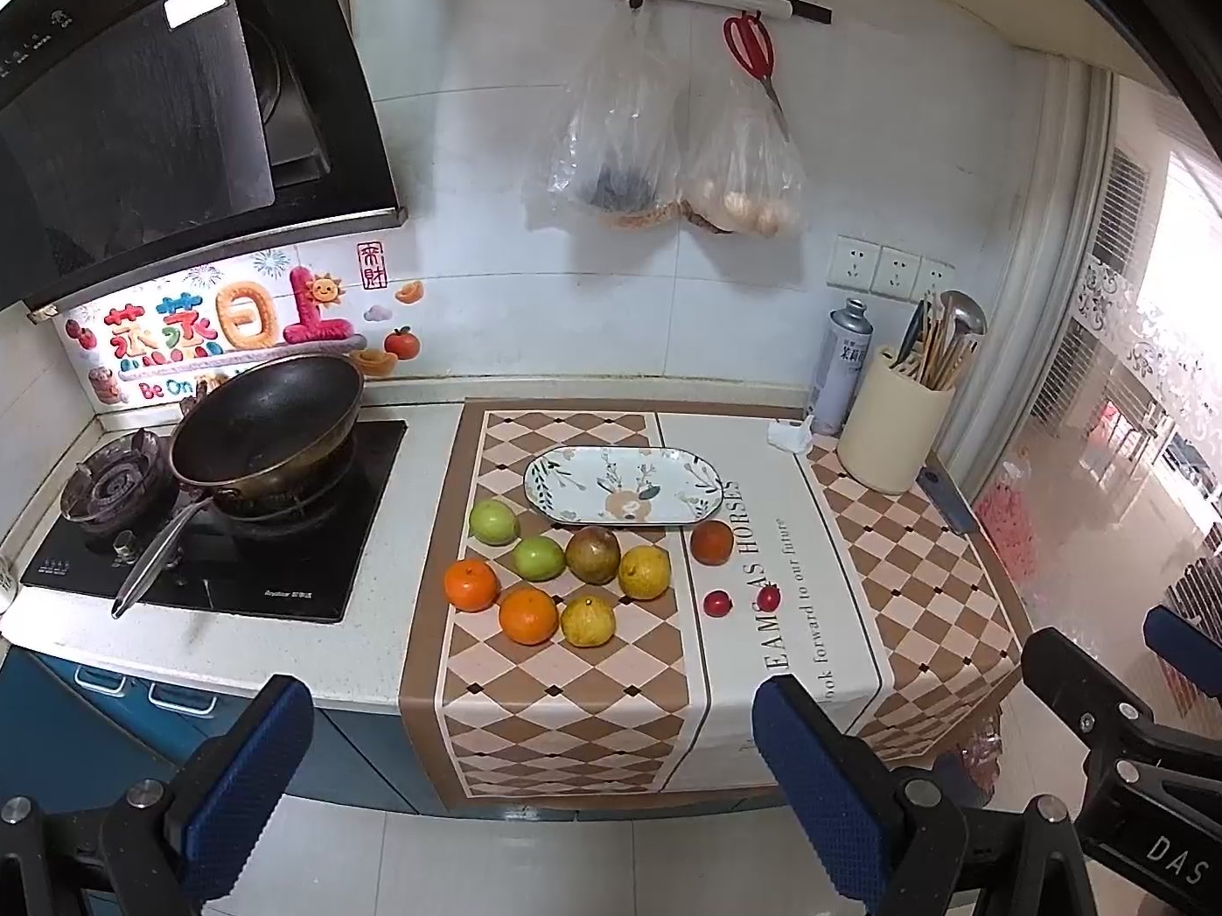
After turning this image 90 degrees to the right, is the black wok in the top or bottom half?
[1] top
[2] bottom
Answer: [1]
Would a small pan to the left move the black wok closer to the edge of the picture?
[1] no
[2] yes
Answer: [1]
